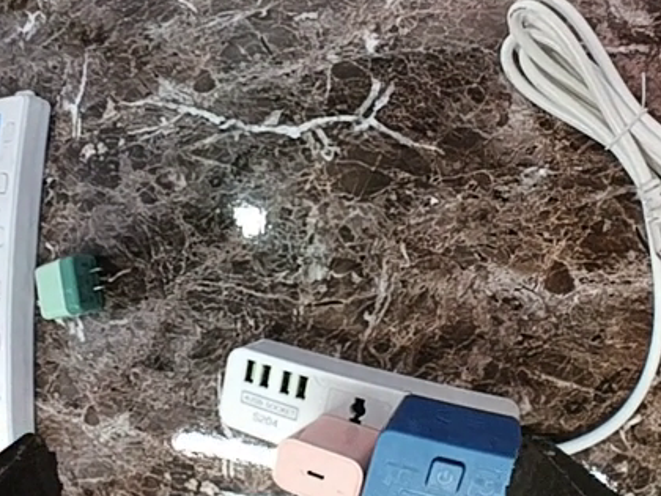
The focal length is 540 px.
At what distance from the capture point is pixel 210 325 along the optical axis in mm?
332

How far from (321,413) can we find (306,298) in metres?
0.069

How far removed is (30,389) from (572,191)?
0.414 meters

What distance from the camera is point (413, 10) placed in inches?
11.44

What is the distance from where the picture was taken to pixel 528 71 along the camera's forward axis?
0.252 m

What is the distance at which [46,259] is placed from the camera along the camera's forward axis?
386 mm

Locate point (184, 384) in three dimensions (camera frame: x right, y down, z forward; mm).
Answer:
(-94, 91, 338)

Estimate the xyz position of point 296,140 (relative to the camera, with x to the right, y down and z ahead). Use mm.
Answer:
(-20, -63, 314)

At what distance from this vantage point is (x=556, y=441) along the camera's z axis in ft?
0.855

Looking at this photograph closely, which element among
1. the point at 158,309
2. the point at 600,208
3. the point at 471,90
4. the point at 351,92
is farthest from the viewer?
the point at 158,309

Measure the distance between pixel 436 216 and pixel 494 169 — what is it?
0.040m

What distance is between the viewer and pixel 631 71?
0.249 metres

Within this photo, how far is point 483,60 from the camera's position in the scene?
277 millimetres

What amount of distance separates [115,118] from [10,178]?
10.0cm

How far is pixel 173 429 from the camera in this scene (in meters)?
0.341

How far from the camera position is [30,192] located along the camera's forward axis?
0.375m

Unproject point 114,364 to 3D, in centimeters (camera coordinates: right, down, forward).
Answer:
(-15.3, 8.6, 35.9)

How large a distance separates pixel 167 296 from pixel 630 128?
29.0cm

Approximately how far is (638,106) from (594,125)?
25 mm

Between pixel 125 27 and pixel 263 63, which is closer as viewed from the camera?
pixel 263 63

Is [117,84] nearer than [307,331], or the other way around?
[307,331]

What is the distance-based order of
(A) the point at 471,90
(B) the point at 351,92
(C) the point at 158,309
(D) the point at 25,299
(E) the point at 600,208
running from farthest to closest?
(D) the point at 25,299
(C) the point at 158,309
(B) the point at 351,92
(A) the point at 471,90
(E) the point at 600,208
